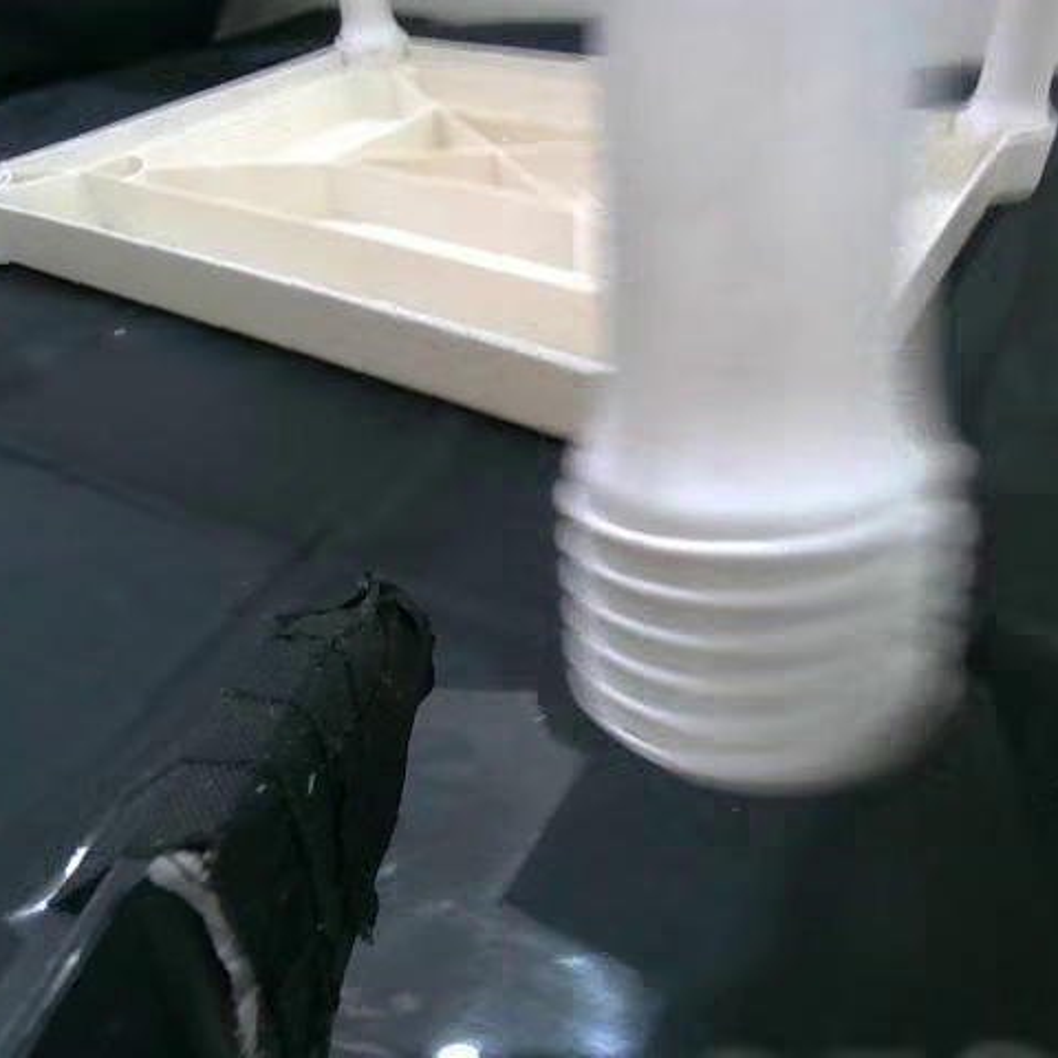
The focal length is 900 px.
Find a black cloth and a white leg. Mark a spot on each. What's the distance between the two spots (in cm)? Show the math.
Black cloth: at (162, 474), depth: about 35.1 cm
White leg: at (371, 38), depth: about 65.4 cm
Gap across the image: about 34.4 cm
Depth gap = 65.4 - 35.1 = 30.3 cm
Total distance = sqrt(gap across the image^2 + depth gap^2) = sqrt(34.4^2 + 30.3^2) = 45.8 cm
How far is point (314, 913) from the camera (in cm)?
7.0
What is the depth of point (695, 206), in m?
0.10
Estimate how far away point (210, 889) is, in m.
0.06
